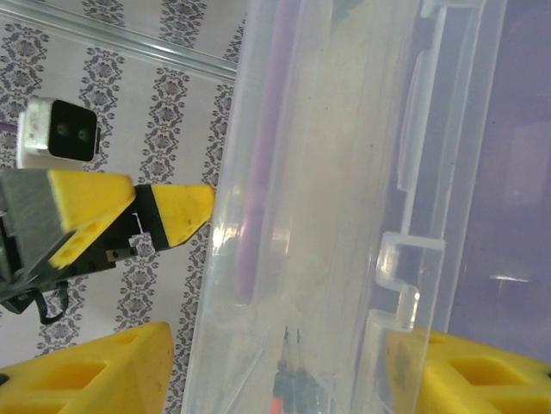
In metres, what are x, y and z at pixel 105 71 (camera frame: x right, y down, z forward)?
(-0.347, -0.284, 0.684)

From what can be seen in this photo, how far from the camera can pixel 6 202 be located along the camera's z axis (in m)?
0.18

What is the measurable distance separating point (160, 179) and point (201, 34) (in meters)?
0.30

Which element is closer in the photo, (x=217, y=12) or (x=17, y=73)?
(x=217, y=12)

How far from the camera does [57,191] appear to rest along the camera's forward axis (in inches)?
6.71

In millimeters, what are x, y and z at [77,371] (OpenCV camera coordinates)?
(-42, 34, 71)

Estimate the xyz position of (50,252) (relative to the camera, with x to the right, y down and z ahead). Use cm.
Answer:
(-11.7, 2.2, 17.5)

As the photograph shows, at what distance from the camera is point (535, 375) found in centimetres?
6.2

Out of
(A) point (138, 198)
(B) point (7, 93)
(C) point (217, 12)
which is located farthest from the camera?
(B) point (7, 93)

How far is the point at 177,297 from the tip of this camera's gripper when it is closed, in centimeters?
71.2

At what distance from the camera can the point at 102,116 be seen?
2.249 ft

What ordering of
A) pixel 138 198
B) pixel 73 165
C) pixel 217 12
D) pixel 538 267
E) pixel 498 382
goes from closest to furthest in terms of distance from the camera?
1. pixel 498 382
2. pixel 538 267
3. pixel 73 165
4. pixel 138 198
5. pixel 217 12

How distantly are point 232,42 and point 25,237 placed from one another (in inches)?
23.38

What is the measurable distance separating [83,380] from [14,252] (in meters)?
0.16

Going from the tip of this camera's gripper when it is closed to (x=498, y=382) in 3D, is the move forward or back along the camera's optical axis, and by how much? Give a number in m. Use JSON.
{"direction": "back", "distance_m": 0.025}

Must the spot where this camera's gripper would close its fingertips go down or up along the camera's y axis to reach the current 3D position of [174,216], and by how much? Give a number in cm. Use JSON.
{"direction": "up", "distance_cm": 3.1}

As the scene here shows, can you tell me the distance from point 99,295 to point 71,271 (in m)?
0.54

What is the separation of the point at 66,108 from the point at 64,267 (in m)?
0.12

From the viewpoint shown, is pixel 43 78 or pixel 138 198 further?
pixel 43 78

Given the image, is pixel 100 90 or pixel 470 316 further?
pixel 100 90

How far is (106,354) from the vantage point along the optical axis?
0.07 m

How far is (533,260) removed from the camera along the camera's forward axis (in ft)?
0.64

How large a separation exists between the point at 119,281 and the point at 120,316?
7.4 centimetres

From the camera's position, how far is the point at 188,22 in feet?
2.00

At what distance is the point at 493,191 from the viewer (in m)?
0.22

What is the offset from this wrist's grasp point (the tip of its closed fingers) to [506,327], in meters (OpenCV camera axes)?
(0.139, 0.035, 0.109)

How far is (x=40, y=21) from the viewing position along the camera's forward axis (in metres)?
0.63
